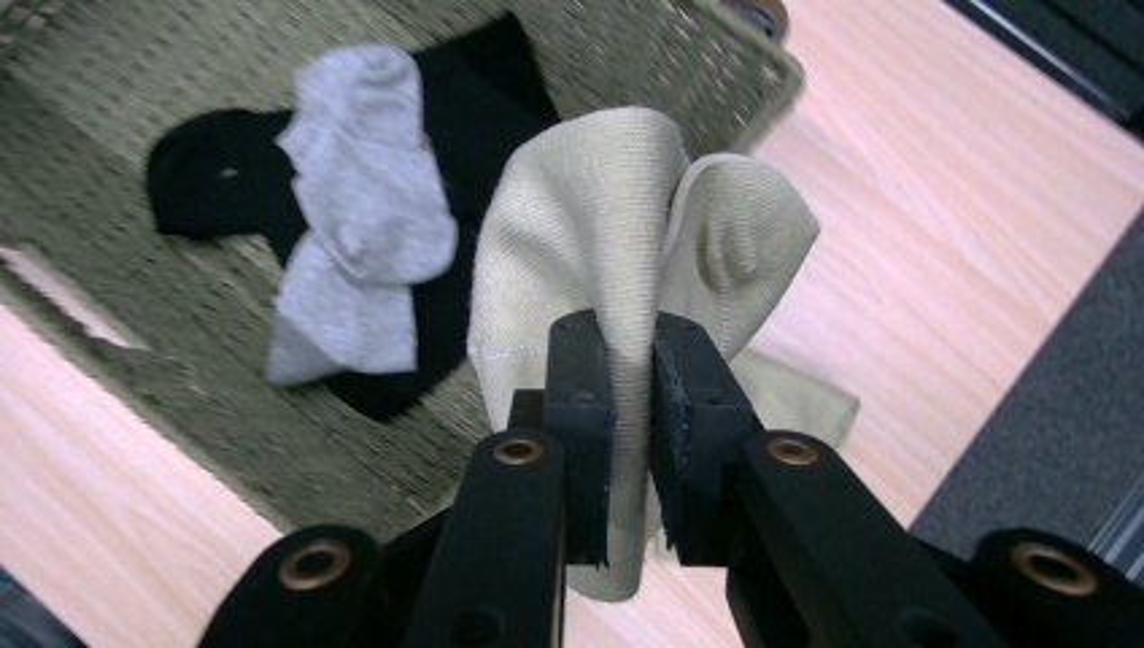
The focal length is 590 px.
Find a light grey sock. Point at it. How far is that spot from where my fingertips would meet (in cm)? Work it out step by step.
Where the fingertips would meet: at (617, 357), depth ≈ 11.2 cm
Light grey sock: at (376, 249), depth ≈ 30.3 cm
Forward = object depth − fingertip depth = 30.3 − 11.2 = 19.1 cm
Right of the fingertips ≈ -10.9 cm
Down from the fingertips ≈ -4.5 cm
Straight-line distance = √(forward² + right² + down²) = √(19.1² + (-10.9)² + (-4.5)²) = 22.4 cm
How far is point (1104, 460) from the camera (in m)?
0.968
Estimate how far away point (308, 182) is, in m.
0.307
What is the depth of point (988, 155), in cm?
34.5
